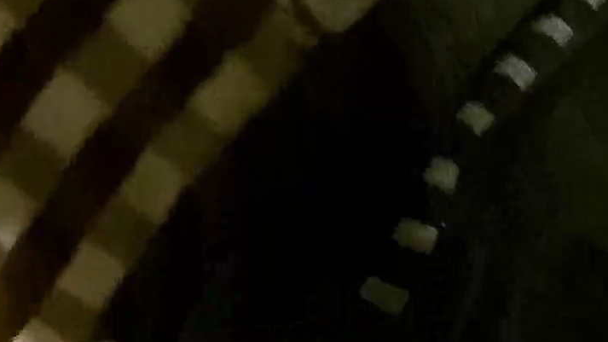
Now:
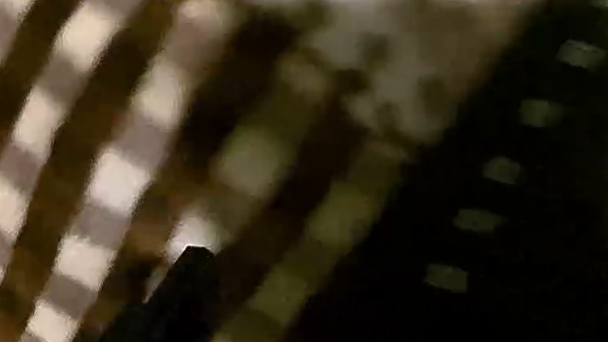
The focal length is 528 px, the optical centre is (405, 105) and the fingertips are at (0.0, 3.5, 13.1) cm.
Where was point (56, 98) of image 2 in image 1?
out of view
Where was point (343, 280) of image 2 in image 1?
[218, 175]
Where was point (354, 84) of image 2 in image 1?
out of view
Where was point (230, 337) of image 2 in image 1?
[95, 240]
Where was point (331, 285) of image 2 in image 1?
[204, 179]
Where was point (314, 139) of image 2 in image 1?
out of view
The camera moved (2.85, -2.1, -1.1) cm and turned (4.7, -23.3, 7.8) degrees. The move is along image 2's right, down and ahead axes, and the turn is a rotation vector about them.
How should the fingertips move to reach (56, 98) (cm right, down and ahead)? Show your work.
Same point in image 1: out of view, so can't triangulate
Estimated depth ≈ 12.8 cm
Right of the camera ≈ -10.1 cm
Down from the camera ≈ -0.2 cm
From the fingertips = (right, down, depth) - fingertips = (-10.1, -0.2, 12.8) - (0.0, 3.5, 13.1) = (-10.1, -3.7, -0.3) cm
Between the fingers? no
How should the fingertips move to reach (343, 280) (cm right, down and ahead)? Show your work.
Same point in image 1: (218, 175)
Lens distortion: small
With the camera's turn undone = (218, 175) rotated by (-4.7, 23.3, -7.8) degrees = (452, 225)
Parallax in x = 452 - 343 = 109 px
Pixels from centre = 452 - 405 = 47 px
Depth = (focal length * move right - pixels from centre * move ahead) / parallax = (528 * 2.85 - 47 * (-1.1)) / 109 = (1504.8 - (-51.7)) / 109 = 1556.5 / 109 = 14.3 cm
Right of the camera ≈ -1.7 cm
Down from the camera ≈ 4.9 cm
From the fingertips = (right, down, depth) - fingertips = (-1.7, 4.9, 14.3) - (0.0, 3.5, 13.1) = (-1.7, 1.4, 1.2) cm
Between the fingers? maybe
